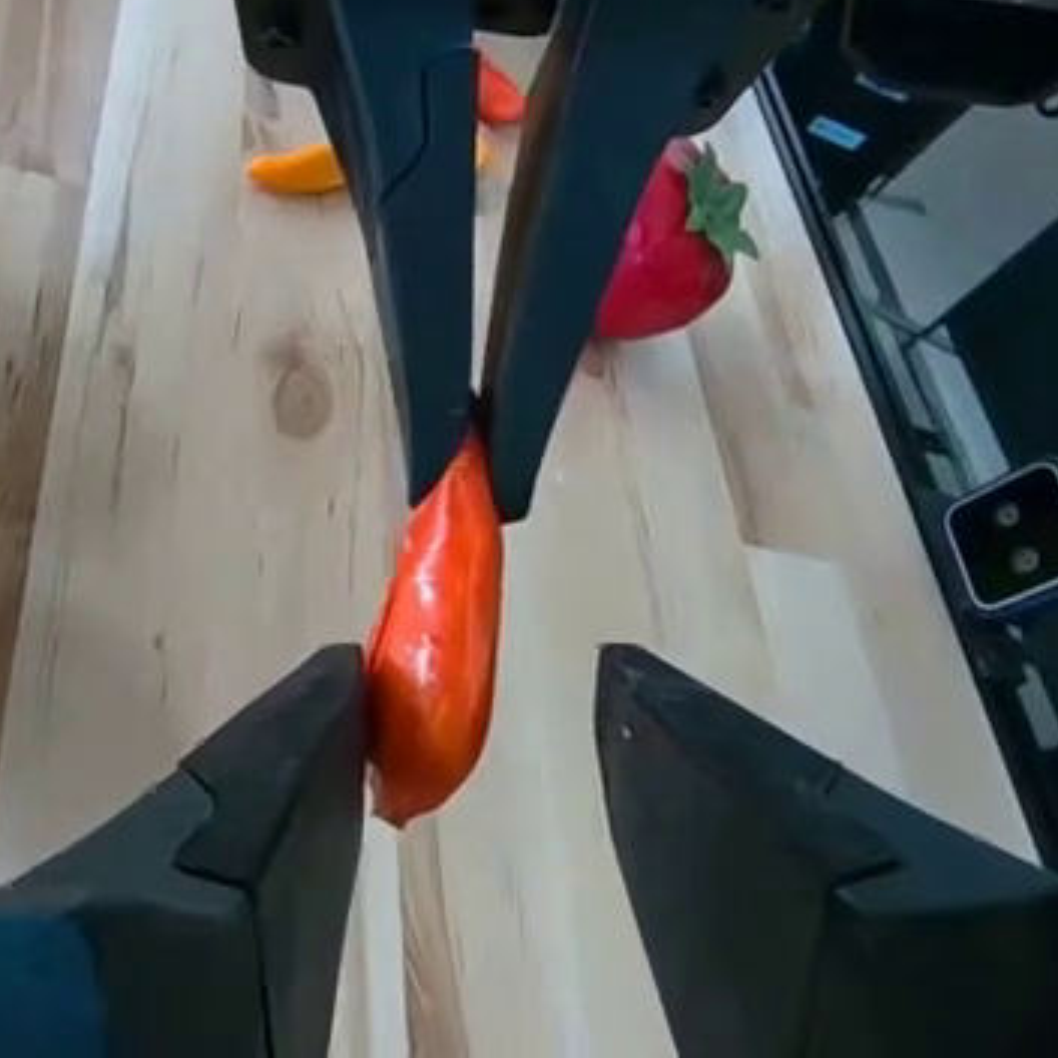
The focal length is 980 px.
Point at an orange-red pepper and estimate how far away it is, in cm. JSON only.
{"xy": [434, 641], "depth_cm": 10.6}
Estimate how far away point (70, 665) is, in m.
0.21
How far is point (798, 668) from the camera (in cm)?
30.5
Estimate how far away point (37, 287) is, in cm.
25.6
